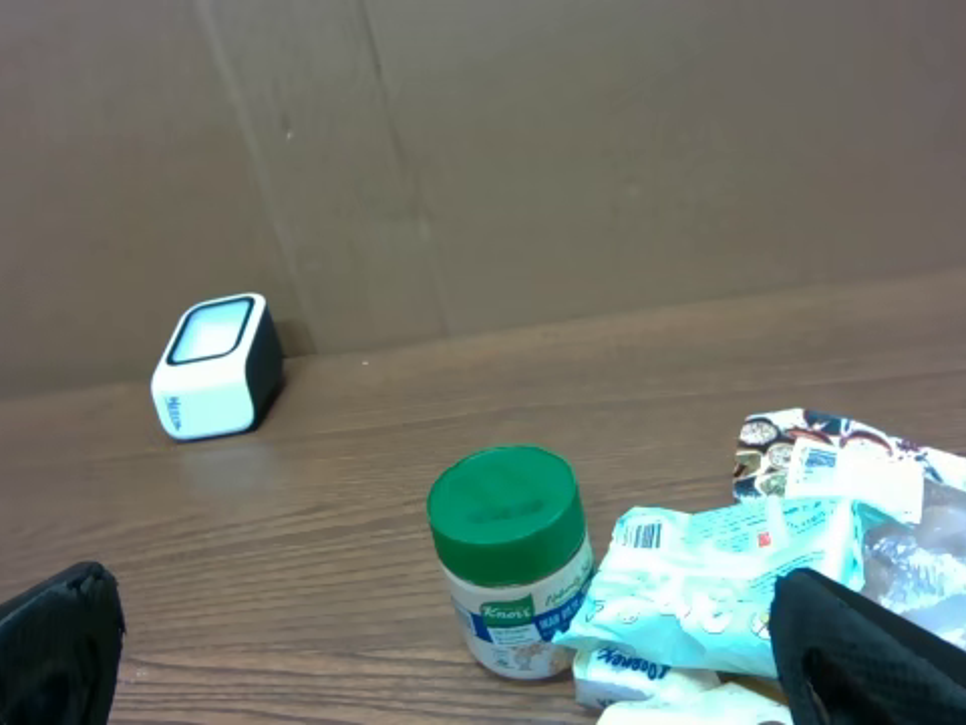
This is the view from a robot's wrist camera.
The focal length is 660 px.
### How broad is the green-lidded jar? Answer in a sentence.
The estimated width of the green-lidded jar is 60 millimeters.

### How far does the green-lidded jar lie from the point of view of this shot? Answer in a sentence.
The green-lidded jar is at a depth of 270 millimeters.

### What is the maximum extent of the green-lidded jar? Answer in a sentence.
In real life, the green-lidded jar is about 99 millimeters long.

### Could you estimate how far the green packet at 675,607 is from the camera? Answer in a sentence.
The distance between the lens and the green packet at 675,607 is 241 millimeters.

